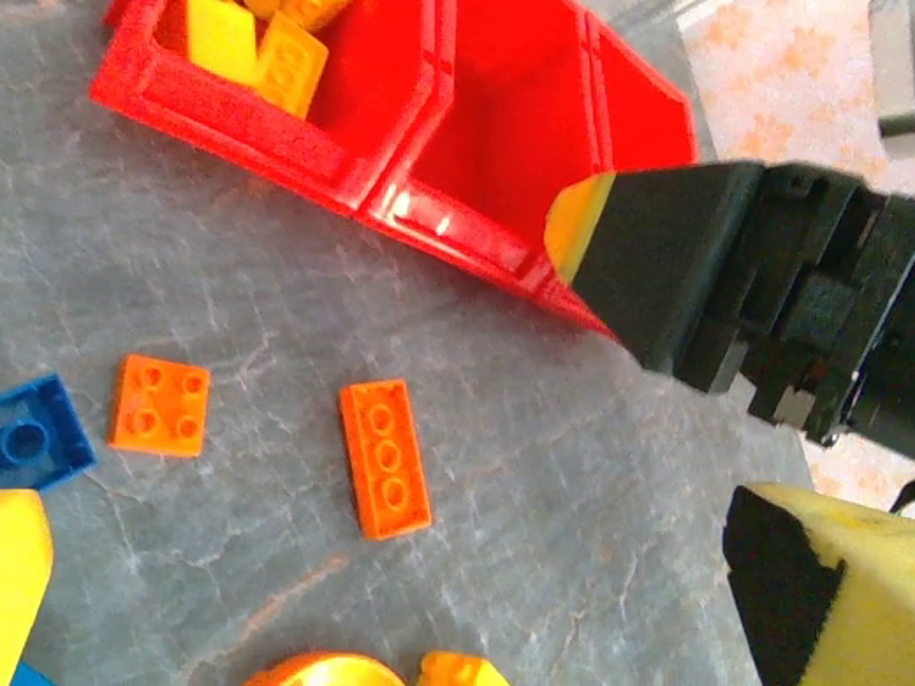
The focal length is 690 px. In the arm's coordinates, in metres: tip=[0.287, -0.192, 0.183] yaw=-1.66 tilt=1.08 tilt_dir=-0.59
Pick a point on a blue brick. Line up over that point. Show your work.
Blue brick: pixel (20, 438)
Where the gripper would land: (15, 556)
Error right in the image: about -0.010 m
Error up in the image: about 0.033 m
Image right, in the arm's axes = (cos(yaw), sin(yaw)) = (cos(-1.66), sin(-1.66)) = (-0.089, -0.996)
Image up, in the arm's axes = (-sin(yaw), cos(yaw)) = (0.996, -0.089)
Move = error right * image right + error up * image up = -0.010 * (-0.089, -0.996) + 0.033 * (0.996, -0.089) = (0.034, 0.007) m
Target = tip + move = (0.287, -0.192) + (0.034, 0.007) = (0.321, -0.185) m
Distance to move = sqrt(0.034^2 + 0.007^2) = 0.035 m
Lined up before moving (within 0.02 m)? 0.035 >= 0.02, so no
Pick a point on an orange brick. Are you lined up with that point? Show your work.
Orange brick: pixel (391, 491)
Where the gripper would land: (15, 556)
Error right in the image: about 0.145 m
Error up in the image: about 0.030 m
Image right, in the arm's axes = (cos(yaw), sin(yaw)) = (cos(-1.66), sin(-1.66)) = (-0.089, -0.996)
Image up, in the arm's axes = (-sin(yaw), cos(yaw)) = (0.996, -0.089)
Move = error right * image right + error up * image up = 0.145 * (-0.089, -0.996) + 0.030 * (0.996, -0.089) = (0.017, -0.147) m
Target = tip + move = (0.287, -0.192) + (0.017, -0.147) = (0.304, -0.339) m
Distance to move = sqrt(0.017^2 + (-0.147)^2) = 0.148 m
Lined up (within 0.02 m)? 0.148 >= 0.02, so no
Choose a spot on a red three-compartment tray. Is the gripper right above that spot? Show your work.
Red three-compartment tray: pixel (477, 92)
Where the gripper would land: (15, 556)
Error right in the image: about 0.221 m
Error up in the image: about 0.286 m
Image right, in the arm's axes = (cos(yaw), sin(yaw)) = (cos(-1.66), sin(-1.66)) = (-0.089, -0.996)
Image up, in the arm's axes = (-sin(yaw), cos(yaw)) = (0.996, -0.089)
Move = error right * image right + error up * image up = 0.221 * (-0.089, -0.996) + 0.286 * (0.996, -0.089) = (0.265, -0.246) m
Target = tip + move = (0.287, -0.192) + (0.265, -0.246) = (0.552, -0.438) m
Distance to move = sqrt(0.265^2 + (-0.246)^2) = 0.362 m
Lined up (within 0.02 m)? 0.362 >= 0.02, so no
